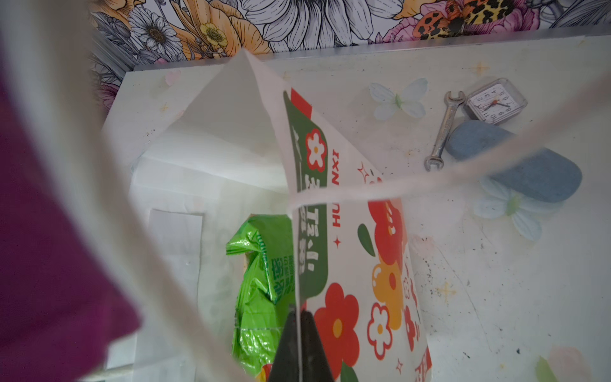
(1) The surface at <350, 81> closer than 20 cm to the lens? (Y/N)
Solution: N
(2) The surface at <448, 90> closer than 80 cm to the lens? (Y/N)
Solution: Y
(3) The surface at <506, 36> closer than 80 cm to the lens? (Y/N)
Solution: Y
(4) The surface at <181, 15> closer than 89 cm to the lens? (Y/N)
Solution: Y
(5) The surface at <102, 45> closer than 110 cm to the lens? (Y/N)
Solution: Y
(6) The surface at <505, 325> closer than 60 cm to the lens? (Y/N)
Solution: Y
